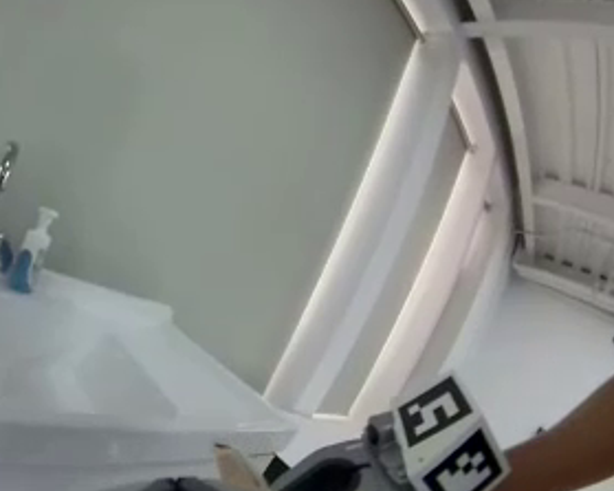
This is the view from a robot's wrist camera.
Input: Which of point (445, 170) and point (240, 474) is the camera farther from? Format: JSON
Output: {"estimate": "point (445, 170)"}
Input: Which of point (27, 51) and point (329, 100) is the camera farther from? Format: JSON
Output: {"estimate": "point (329, 100)"}
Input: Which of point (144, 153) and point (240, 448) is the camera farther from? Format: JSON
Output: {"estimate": "point (144, 153)"}
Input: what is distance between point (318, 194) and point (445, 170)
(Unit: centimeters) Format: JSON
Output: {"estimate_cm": 141.2}
